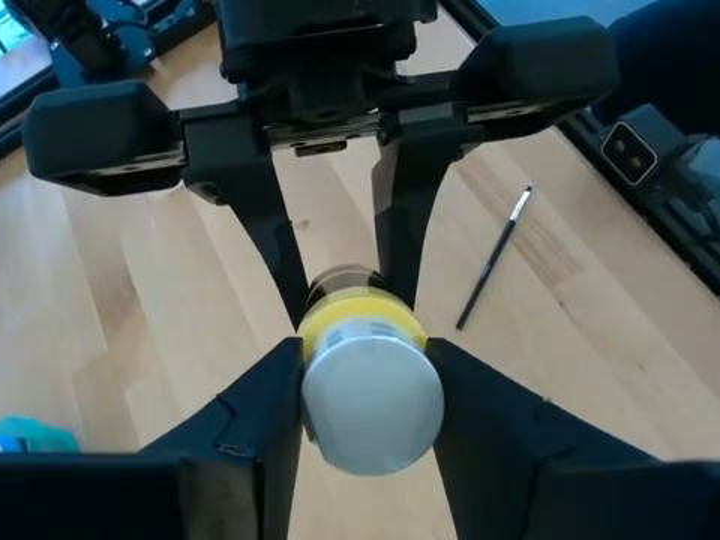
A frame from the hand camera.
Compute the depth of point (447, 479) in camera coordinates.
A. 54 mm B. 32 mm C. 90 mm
C. 90 mm
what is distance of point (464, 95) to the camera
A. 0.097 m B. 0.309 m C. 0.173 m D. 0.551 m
C. 0.173 m
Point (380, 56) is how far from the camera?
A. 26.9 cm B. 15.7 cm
B. 15.7 cm
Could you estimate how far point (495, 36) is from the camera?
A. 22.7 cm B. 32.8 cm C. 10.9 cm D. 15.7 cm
D. 15.7 cm
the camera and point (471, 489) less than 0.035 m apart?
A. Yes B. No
B. No
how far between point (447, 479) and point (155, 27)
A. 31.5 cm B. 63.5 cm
B. 63.5 cm
